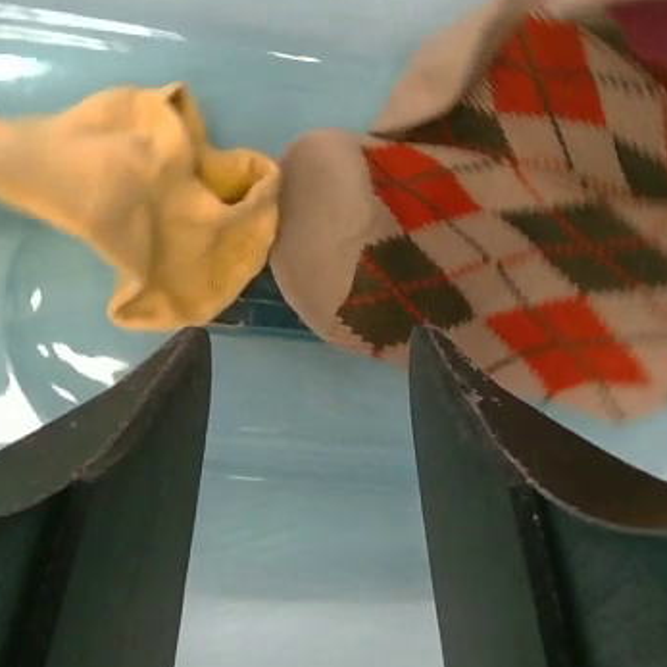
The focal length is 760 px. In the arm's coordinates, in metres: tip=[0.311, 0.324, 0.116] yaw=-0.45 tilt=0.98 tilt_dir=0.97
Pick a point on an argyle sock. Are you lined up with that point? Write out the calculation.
Argyle sock: at (560, 237)
Spot straight below the gripper: (248, 329)
Gap right in the image ~ 0.097 m
Gap up in the image ~ 0.030 m
Image right, in the arm's axes = (cos(yaw), sin(yaw)) = (cos(-0.45), sin(-0.45)) = (0.900, -0.435)
Image up, in the arm's axes = (-sin(yaw), cos(yaw)) = (0.435, 0.900)
Move = gap right * image right + gap up * image up = 0.097 * (0.900, -0.435) + 0.030 * (0.435, 0.900) = (0.100, -0.015) m
Goal = tip + move = (0.311, 0.324) + (0.100, -0.015) = (0.411, 0.309) m
Length of the move = sqrt(0.100**2 + (-0.015)**2) = 0.101 m
Lined up (within 0.02 m)? 0.101 >= 0.02, so no
